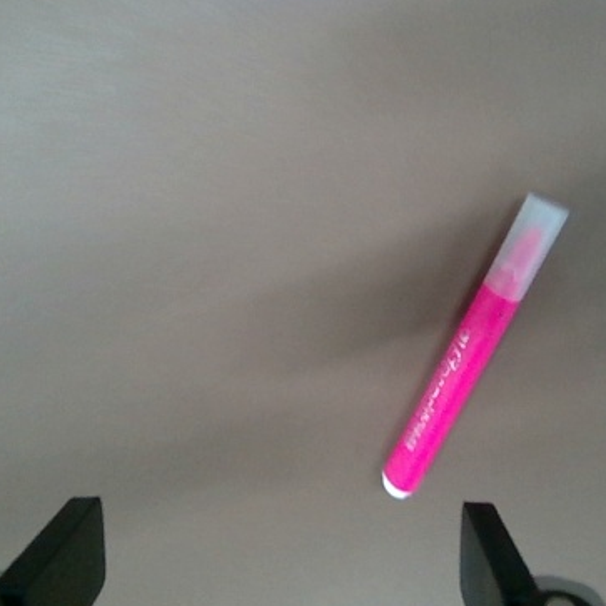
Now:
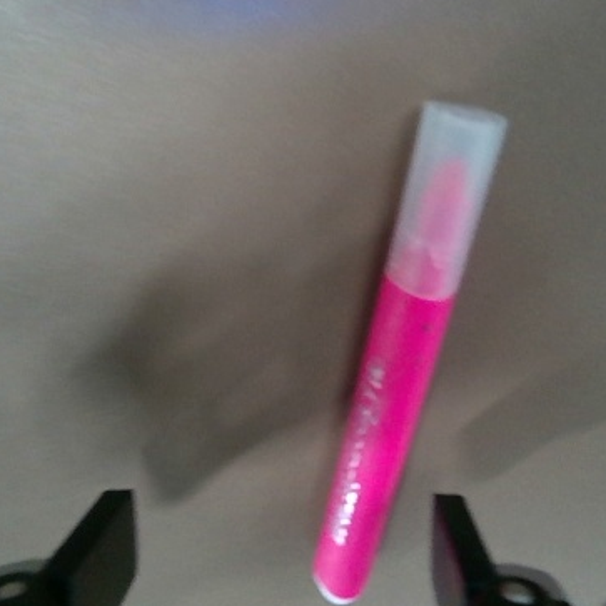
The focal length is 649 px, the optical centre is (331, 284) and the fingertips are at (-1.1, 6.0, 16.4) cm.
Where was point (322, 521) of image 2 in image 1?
[402, 432]
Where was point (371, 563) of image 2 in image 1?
[425, 470]
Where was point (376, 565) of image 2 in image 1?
[428, 472]
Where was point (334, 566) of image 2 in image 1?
[402, 466]
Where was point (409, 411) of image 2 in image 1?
[478, 365]
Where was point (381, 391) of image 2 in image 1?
[464, 350]
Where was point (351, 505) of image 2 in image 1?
[424, 423]
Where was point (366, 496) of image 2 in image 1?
[435, 420]
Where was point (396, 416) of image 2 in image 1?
[469, 367]
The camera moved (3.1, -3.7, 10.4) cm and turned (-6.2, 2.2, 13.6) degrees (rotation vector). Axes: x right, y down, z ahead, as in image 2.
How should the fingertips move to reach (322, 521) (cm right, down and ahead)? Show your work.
Same point in image 1: (402, 432)
Lens distortion: small
With the camera's turn undone = (402, 432) rotated by (6.2, -2.2, -13.6) degrees = (400, 342)
Disparity in y = 342 - 521 = -179 px
Pixels from centre = 342 - 284 = 58 px
Depth = (focal length * move down - pixels from centre * move ahead) / disparity = (649 * (-3.7) - 58 * 10.4) / (-179) = (-2401.3 - 603.2) / (-179) = -3004.5 / (-179) = 16.8 cm
Right of the camera = (x - centre x) * depth / focal length = (322 - 331) * 16.8 / 649 = -0.2 cm
Down from the camera = (y - centre y) * depth / focal length = (521 - 284) * 16.8 / 649 = 6.1 cm
Offset = (right, down, depth) - fingertips = (-0.2, 6.1, 16.8) - (-1.1, 6.0, 16.4) = (0.9, 0.1, 0.4) cm
Is that point where the fingertips would close? yes
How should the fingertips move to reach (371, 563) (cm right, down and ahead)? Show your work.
Same point in image 1: (425, 470)
Lens distortion: small
With the camera's turn undone = (425, 470) rotated by (6.2, -2.2, -13.6) degrees = (430, 372)
Disparity in y = 372 - 563 = -191 px
Pixels from centre = 372 - 284 = 88 px
Depth = (focal length * move down - pixels from centre * move ahead) / disparity = (649 * (-3.7) - 88 * 10.4) / (-191) = (-2401.3 - 915.2) / (-191) = -3316.5 / (-191) = 17.4 cm
Right of the camera = (x - centre x) * depth / focal length = (371 - 331) * 17.4 / 649 = 1.1 cm
Down from the camera = (y - centre y) * depth / focal length = (563 - 284) * 17.4 / 649 = 7.5 cm
Offset = (right, down, depth) - fingertips = (1.1, 7.5, 17.4) - (-1.1, 6.0, 16.4) = (2.2, 1.5, 1.0) cm
Is that point where the fingertips would close? maybe
